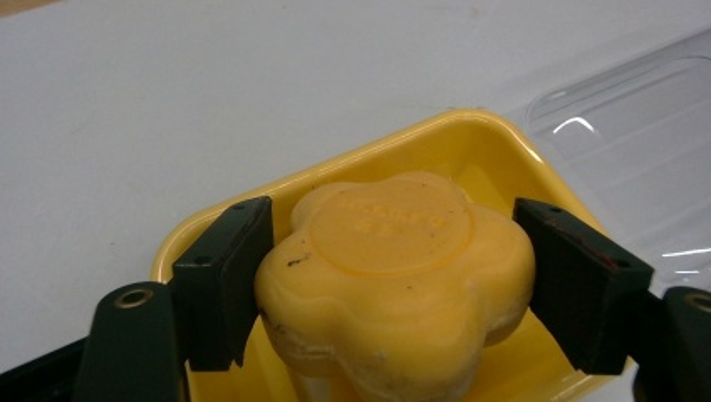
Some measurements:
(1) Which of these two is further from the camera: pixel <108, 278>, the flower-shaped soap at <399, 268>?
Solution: pixel <108, 278>
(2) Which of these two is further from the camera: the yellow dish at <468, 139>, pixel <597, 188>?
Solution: pixel <597, 188>
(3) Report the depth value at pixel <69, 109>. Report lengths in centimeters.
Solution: around 18.1 cm
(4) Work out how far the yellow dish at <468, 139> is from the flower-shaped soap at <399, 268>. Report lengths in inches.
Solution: around 3.3 in
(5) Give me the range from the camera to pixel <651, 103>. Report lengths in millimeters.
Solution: around 173 mm
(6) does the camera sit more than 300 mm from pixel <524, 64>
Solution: no
